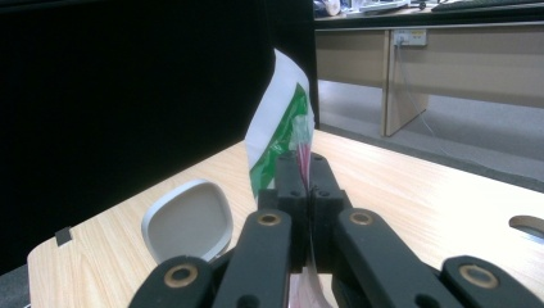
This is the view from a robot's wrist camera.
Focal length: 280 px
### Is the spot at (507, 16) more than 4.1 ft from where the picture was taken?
nope

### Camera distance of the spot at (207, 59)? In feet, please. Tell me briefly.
Its depth is about 3.4 ft.

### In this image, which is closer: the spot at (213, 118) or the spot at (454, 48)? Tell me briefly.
Looks like the spot at (213, 118).

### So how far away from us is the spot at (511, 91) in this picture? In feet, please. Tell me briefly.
The spot at (511, 91) sits about 4.2 ft away.

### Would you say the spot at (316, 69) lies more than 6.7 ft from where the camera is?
nope

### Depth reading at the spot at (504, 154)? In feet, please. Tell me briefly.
It's about 4.8 ft away.

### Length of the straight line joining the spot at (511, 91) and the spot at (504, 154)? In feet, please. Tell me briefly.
1.3 ft

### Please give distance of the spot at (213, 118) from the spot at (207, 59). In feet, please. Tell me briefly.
About 0.7 ft, straight-line.

